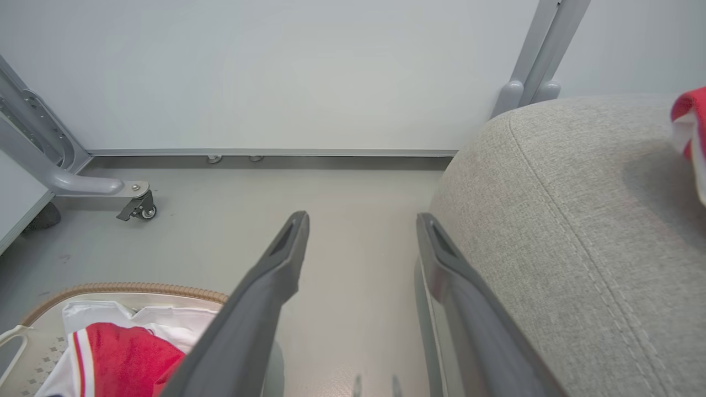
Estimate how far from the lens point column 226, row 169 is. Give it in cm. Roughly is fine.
About 69 cm.

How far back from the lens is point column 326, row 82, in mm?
About 497 mm.

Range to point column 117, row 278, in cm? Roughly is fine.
About 50 cm.

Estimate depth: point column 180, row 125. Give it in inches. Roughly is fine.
About 23 in.

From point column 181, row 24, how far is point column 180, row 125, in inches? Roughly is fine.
About 8 in.

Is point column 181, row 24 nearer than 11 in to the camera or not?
No.

